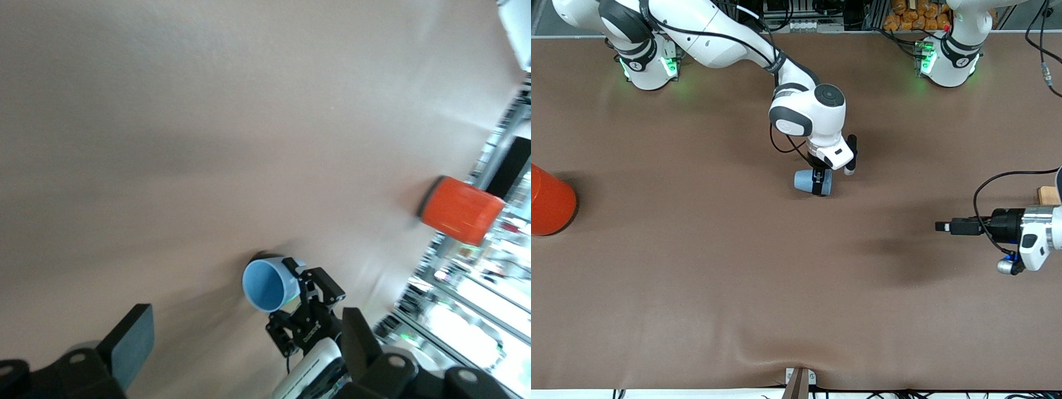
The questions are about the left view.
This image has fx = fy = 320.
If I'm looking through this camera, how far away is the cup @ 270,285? That's 0.517 meters.
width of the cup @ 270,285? My estimate is 0.083 meters.
